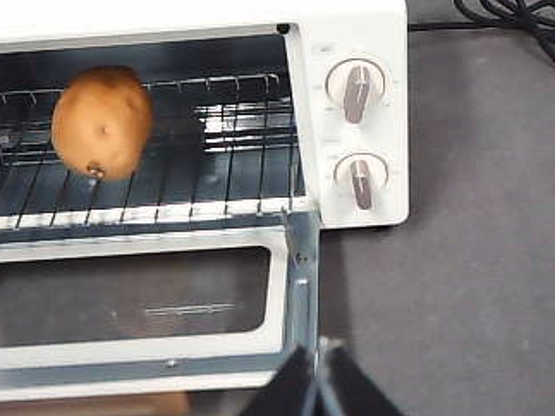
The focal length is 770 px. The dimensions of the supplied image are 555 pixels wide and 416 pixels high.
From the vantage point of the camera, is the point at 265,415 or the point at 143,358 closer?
the point at 265,415

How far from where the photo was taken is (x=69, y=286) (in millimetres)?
594

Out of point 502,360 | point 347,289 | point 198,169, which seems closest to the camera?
point 502,360

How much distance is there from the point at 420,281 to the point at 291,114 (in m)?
0.19

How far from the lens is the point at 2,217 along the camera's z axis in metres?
0.58

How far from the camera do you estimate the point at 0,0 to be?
0.50m

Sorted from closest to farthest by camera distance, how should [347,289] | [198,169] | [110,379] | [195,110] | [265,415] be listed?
[265,415], [110,379], [347,289], [198,169], [195,110]

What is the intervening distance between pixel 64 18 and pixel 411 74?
374 millimetres

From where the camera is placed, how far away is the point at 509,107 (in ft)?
2.27

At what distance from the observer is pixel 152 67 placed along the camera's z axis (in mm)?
676

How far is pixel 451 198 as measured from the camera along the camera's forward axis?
2.016 feet

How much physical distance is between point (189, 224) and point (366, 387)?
0.47 m

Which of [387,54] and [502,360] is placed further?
[502,360]

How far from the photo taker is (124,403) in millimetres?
511

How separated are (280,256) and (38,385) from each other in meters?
0.17

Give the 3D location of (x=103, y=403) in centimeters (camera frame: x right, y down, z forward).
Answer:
(-11.3, 12.7, 51.4)

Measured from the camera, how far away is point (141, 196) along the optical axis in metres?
0.59

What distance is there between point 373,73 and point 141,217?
20.8 cm

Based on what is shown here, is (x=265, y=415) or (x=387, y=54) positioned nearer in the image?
(x=265, y=415)

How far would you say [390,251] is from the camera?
58.1cm

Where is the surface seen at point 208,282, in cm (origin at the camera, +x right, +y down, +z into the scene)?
(-5.1, 5.6, 57.9)

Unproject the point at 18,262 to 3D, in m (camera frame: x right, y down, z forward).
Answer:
(-0.202, 0.042, 0.620)

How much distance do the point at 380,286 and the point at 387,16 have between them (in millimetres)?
202
